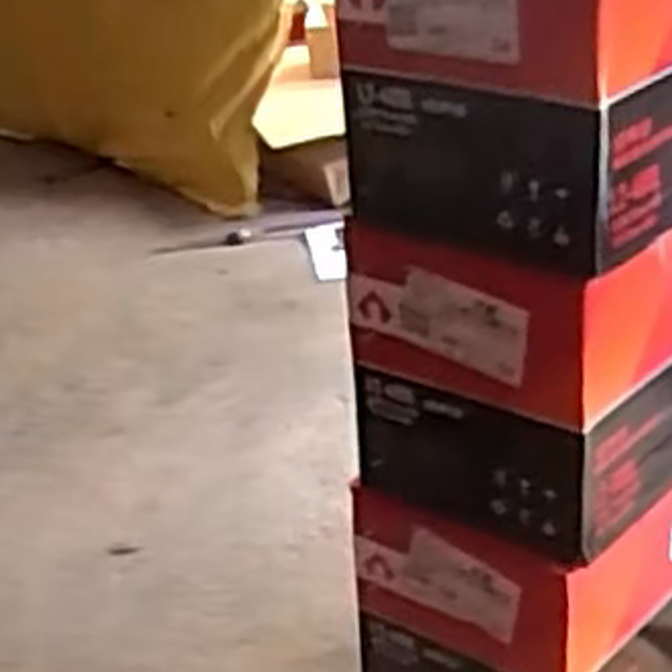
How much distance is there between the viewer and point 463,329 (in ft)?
2.81

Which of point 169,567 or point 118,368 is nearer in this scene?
point 169,567

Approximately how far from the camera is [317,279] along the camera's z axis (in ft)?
7.43

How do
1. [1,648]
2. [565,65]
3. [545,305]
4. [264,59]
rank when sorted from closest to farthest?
[565,65] < [545,305] < [1,648] < [264,59]

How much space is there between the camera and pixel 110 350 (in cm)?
211.2

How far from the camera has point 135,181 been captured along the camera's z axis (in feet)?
8.86

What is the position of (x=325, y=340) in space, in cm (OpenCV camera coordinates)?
(-1.5, 0.6, 205.3)

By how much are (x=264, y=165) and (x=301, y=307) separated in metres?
0.41

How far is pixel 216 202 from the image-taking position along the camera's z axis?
2.53 m

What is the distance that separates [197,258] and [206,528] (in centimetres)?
78.4

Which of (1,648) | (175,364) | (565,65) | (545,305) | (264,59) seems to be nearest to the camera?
(565,65)

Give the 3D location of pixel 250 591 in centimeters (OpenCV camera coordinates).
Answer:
(-9.4, 28.3, 152.8)

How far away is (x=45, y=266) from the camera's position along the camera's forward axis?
229.7 cm

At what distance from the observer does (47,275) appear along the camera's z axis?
2.28 m

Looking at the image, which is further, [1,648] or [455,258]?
[1,648]

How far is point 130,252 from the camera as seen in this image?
237.4cm

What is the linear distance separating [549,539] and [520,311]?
0.509 feet

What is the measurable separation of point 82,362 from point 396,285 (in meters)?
1.30

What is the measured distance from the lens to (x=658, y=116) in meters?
0.77

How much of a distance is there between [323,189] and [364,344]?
5.007 feet

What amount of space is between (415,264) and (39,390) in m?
1.20

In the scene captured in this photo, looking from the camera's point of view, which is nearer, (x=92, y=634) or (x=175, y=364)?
(x=92, y=634)

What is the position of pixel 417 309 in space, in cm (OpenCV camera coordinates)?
(5.1, -1.6, 87.5)
